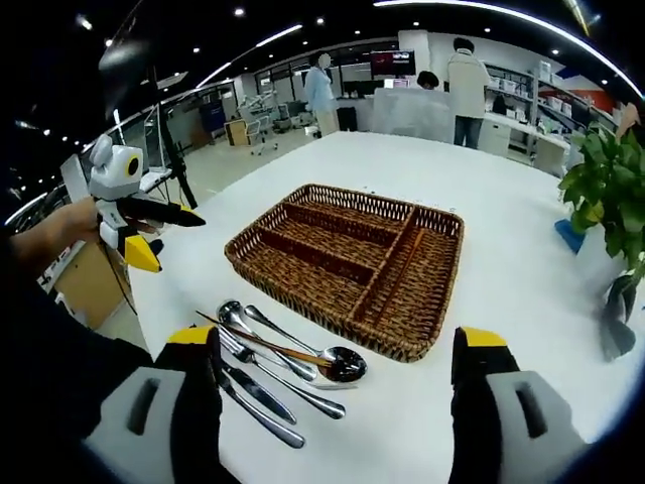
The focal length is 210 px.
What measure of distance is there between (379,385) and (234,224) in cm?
46.4

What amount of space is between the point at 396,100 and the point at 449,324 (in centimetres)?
106.8

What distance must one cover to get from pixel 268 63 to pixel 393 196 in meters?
6.71

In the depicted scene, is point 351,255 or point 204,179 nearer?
point 351,255

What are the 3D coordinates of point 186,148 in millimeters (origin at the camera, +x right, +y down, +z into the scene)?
(-4230, -2481, 4659)

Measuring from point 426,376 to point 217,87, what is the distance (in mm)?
7208

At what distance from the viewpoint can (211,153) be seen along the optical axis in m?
4.54

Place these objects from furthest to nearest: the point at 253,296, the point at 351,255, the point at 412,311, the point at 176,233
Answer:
1. the point at 176,233
2. the point at 351,255
3. the point at 253,296
4. the point at 412,311

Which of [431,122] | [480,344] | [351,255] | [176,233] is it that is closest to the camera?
[480,344]

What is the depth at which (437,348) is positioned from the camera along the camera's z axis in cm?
21.5

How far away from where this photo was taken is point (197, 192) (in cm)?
268.0

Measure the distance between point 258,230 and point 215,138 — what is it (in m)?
6.54

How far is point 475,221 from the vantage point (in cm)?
38.7

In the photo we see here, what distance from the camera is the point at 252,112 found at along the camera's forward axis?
13.027 feet

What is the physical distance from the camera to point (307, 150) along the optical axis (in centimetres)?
87.6

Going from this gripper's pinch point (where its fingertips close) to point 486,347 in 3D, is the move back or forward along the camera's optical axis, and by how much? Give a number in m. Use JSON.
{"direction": "back", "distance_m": 0.062}

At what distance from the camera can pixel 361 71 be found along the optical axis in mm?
3733

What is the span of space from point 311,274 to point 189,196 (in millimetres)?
771

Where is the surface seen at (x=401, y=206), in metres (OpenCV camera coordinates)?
(0.126, -0.054, 0.383)

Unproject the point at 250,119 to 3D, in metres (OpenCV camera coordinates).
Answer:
(-1.727, -2.385, 3.677)

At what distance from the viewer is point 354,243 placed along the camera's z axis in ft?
1.23

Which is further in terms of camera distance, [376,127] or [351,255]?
[376,127]

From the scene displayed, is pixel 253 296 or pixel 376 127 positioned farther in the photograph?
pixel 376 127

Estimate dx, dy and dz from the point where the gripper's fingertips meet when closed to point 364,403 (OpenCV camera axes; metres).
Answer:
(0.022, 0.132, 0.052)

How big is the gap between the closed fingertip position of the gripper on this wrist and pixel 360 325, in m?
0.09

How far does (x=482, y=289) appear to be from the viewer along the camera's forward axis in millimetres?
264

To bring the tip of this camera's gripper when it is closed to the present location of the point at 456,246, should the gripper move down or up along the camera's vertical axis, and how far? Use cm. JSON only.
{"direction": "up", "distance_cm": 3.7}
